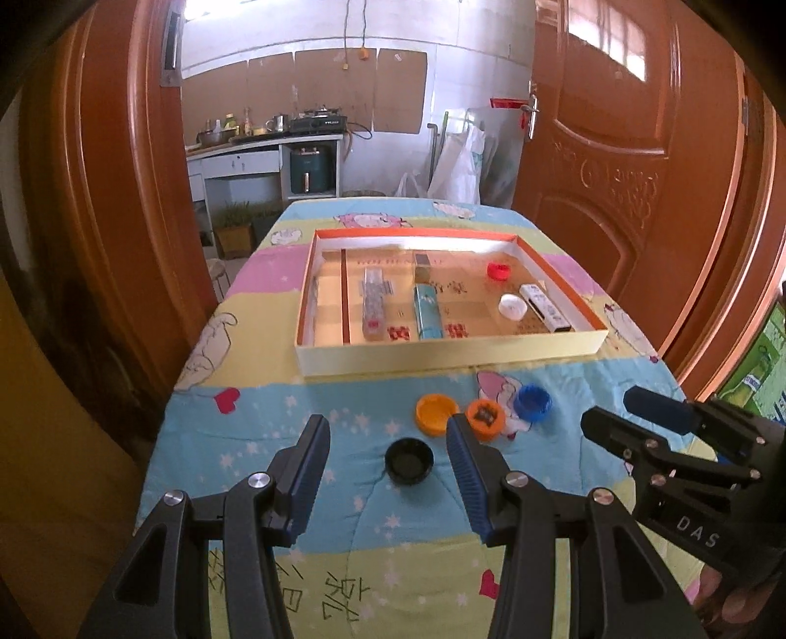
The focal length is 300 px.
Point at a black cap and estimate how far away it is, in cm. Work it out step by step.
Location: (409, 461)
Edges: (384, 461), (434, 461)
Apparent size = 434 - 384 = 50 px
True size ≈ 3.1 cm
Depth = focal length × true size / apparent size = 300 × 3.1 / 50 = 18.6 cm
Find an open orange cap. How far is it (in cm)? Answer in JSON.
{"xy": [436, 414], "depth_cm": 20.9}
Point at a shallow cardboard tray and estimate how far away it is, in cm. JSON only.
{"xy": [442, 356], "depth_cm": 23.5}
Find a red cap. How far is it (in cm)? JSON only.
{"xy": [499, 271], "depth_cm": 34.5}
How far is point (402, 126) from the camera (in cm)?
169.0
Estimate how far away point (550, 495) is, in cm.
7.1
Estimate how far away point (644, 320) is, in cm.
51.3
